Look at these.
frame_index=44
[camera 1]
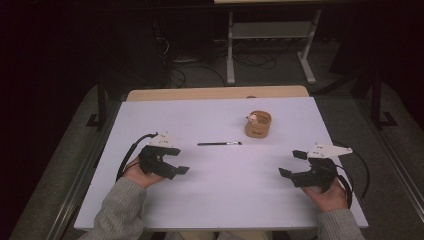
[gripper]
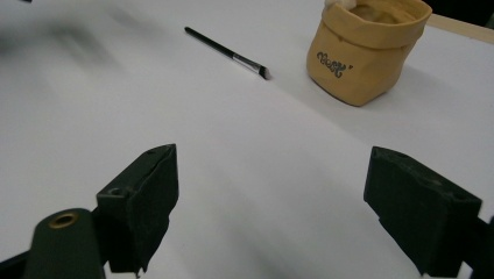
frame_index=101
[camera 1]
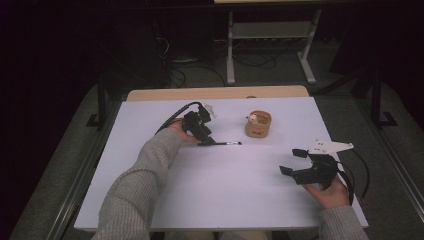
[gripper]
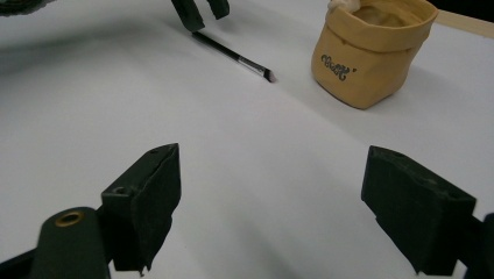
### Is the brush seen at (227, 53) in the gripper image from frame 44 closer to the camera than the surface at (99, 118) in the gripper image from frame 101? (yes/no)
No

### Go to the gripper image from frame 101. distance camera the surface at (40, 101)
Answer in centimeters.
27.3 centimeters

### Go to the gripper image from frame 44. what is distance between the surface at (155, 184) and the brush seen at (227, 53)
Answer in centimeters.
24.2 centimeters

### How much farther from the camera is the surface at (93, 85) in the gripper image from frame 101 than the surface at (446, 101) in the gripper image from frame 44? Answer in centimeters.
5.7 centimeters

